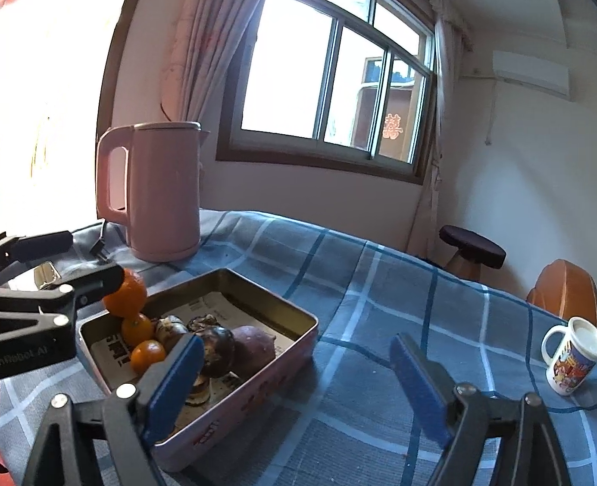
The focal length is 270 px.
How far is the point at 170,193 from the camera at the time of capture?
0.379 m

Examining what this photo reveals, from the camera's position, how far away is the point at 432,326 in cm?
33.4

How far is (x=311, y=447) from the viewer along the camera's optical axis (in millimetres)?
162

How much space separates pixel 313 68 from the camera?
1.306 meters

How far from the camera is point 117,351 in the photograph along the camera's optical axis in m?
0.203

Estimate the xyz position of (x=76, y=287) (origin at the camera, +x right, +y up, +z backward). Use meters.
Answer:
(-0.116, -0.020, -0.100)

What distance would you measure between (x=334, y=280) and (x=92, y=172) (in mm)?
1089

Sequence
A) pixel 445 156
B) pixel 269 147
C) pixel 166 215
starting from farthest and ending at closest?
pixel 445 156 → pixel 269 147 → pixel 166 215

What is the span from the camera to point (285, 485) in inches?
5.04

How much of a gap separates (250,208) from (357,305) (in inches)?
41.90

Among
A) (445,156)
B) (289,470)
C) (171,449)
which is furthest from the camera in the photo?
(445,156)

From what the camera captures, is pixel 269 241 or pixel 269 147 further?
pixel 269 147

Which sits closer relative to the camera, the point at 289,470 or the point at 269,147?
the point at 289,470

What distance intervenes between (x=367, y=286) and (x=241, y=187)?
1.006m

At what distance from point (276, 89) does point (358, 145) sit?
0.768 m

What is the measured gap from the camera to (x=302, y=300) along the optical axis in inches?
14.42

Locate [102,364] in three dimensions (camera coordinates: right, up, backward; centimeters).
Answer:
(-19.0, -11.3, -18.2)

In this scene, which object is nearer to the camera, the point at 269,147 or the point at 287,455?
the point at 287,455

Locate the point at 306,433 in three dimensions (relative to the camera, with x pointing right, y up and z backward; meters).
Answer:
(0.007, -0.155, -0.175)

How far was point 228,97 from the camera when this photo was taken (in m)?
1.028

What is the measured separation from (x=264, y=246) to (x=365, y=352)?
249 mm

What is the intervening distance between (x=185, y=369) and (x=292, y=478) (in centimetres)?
13.5

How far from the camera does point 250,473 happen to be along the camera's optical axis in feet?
0.437
